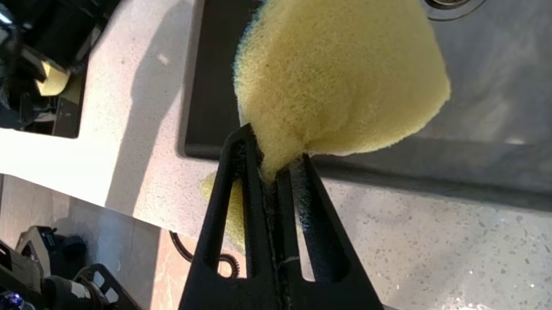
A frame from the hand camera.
(1) Looking at this photo, what's the depth of pixel (149, 300), in millimetres? Answer in JSON.
Solution: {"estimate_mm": 2108}
(2) Is it pixel (55, 203) or pixel (197, 12) that's farther from the camera? Answer in JSON.
Solution: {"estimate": "pixel (55, 203)"}
(3) From the camera, how far is pixel (15, 203), in millimetres? Answer in JSON.
Solution: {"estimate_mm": 3252}
(4) Pixel (510, 23) is how far from the camera, in millimetres? Answer in JSON.
Solution: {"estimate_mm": 603}
